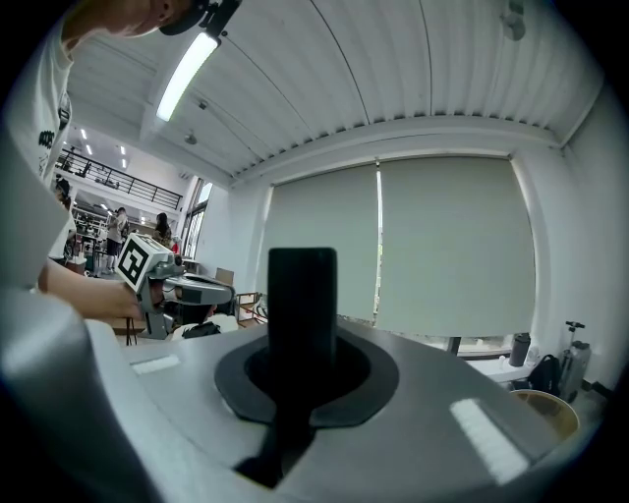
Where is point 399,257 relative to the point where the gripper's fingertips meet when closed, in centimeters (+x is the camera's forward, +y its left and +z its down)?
(120.7, -81.9, 6.4)

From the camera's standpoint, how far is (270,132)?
5.402 feet

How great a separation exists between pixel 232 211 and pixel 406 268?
286.6 centimetres

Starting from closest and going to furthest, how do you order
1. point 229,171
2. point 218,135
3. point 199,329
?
point 199,329 → point 218,135 → point 229,171

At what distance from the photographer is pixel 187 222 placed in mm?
4991

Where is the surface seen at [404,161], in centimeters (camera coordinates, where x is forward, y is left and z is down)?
(142.6, -102.9, -97.2)

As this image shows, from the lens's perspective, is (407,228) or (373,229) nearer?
(407,228)

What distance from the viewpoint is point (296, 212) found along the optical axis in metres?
2.02

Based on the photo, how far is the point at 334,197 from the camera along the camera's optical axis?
177.3 cm

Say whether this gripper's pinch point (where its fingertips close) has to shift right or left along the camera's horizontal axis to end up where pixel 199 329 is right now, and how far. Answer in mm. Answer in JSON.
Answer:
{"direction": "left", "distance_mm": 1324}

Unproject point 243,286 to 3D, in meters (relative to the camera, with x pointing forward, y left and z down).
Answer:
(2.030, 1.065, 0.602)

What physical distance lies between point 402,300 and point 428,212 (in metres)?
0.89

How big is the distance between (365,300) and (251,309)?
3.924 feet

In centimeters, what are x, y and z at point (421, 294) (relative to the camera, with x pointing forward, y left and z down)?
(115.2, -96.7, 44.4)

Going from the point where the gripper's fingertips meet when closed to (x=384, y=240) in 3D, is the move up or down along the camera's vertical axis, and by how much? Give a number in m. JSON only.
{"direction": "up", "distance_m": 0.109}

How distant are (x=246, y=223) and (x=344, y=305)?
6.200 feet

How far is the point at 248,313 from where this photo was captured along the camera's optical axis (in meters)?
1.87

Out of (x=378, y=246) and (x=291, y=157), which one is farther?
(x=291, y=157)

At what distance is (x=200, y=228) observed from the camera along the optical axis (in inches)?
157.39

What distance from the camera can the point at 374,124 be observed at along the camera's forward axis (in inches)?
53.49

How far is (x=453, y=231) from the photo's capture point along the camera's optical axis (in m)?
1.09

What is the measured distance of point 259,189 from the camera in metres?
2.25

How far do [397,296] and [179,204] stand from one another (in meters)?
8.82

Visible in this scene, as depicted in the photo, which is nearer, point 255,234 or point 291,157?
point 291,157

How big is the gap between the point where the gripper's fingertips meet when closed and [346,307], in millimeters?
1522

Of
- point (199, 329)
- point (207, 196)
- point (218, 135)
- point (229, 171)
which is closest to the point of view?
point (199, 329)

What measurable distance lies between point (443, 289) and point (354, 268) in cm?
88.4
